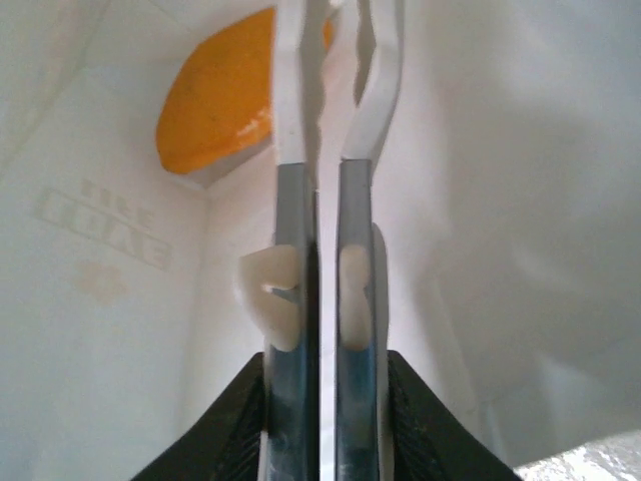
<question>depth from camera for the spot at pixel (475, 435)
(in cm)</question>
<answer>18.4</answer>
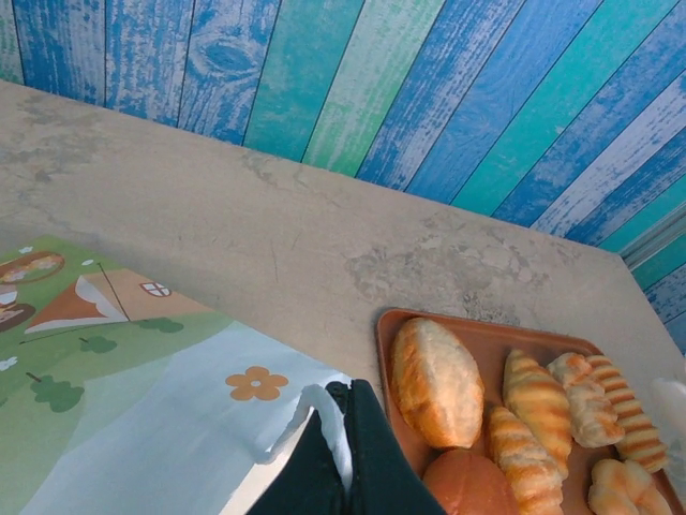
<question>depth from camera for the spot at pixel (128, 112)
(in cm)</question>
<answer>58.2</answer>
